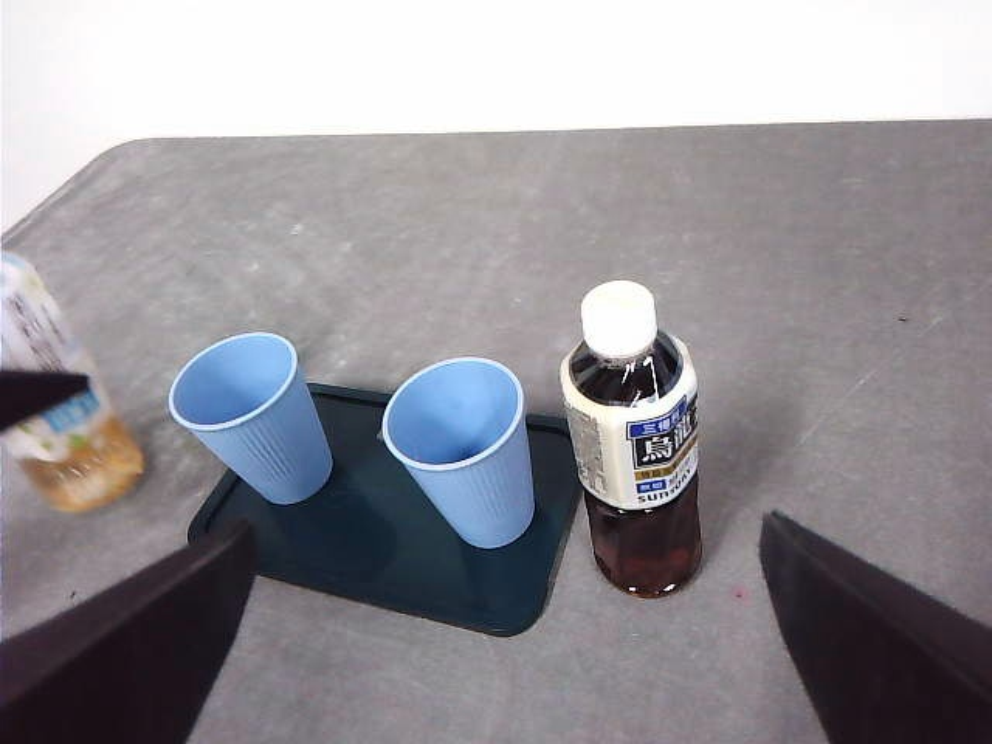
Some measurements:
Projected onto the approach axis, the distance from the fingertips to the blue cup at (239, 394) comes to 349 mm.
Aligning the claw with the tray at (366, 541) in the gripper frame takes 96 mm left and 207 mm down.
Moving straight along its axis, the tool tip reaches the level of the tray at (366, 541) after 295 mm.
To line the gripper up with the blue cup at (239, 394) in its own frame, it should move 189 mm left and 122 mm down.
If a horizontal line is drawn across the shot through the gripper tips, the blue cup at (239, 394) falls above it.
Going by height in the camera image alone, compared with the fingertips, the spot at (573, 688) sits lower.
